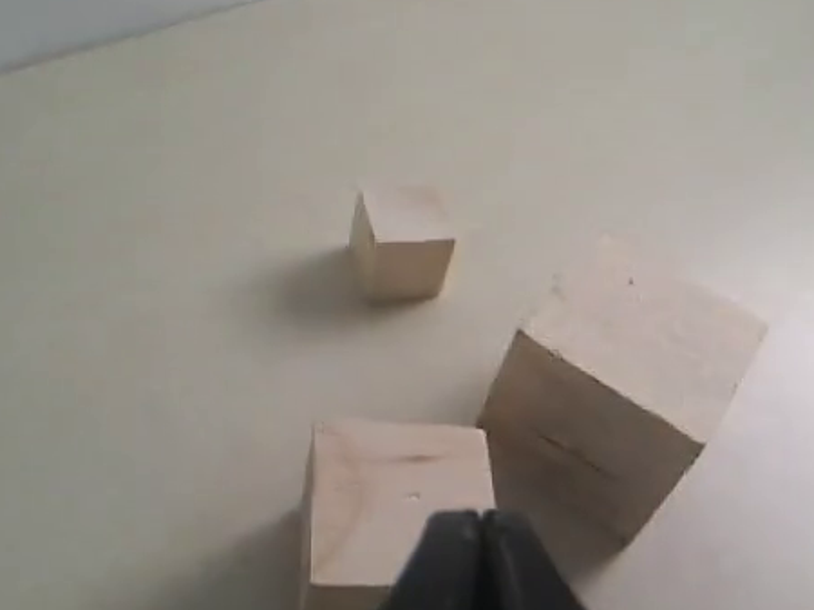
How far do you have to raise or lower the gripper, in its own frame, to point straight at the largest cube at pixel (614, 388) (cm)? The gripper's vertical error to the largest cube at pixel (614, 388), expressed in its own frame, is 5.9 centimetres down.
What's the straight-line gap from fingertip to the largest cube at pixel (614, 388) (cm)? The largest cube at pixel (614, 388) sits 21.0 centimetres from the gripper's fingertips.
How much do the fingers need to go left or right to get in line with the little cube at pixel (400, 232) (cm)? The side-to-side move that centers the gripper on the little cube at pixel (400, 232) is 3.8 centimetres to the left.
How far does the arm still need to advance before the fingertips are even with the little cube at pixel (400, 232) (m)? Counting only the direction the gripper points, the little cube at pixel (400, 232) is ahead of the jaw tips by 0.292 metres.
